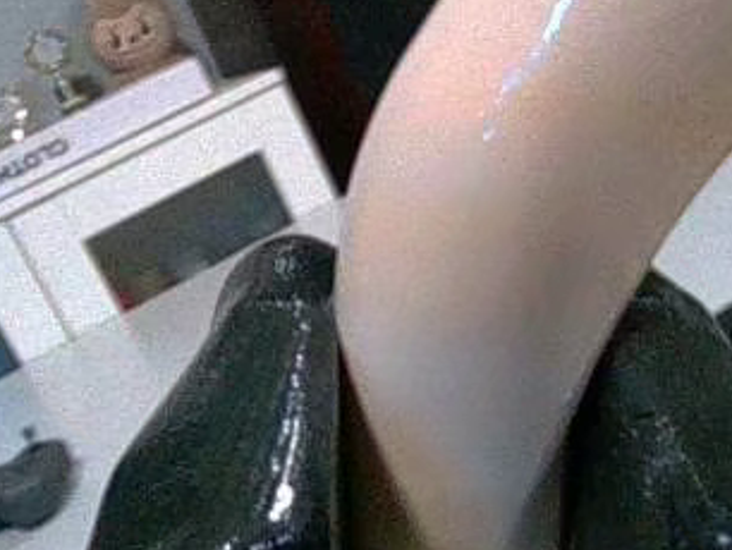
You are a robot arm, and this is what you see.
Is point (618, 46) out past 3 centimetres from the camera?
yep
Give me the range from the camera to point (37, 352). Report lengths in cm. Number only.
108.6
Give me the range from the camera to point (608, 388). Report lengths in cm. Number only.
6.9
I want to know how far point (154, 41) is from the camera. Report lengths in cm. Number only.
123.7
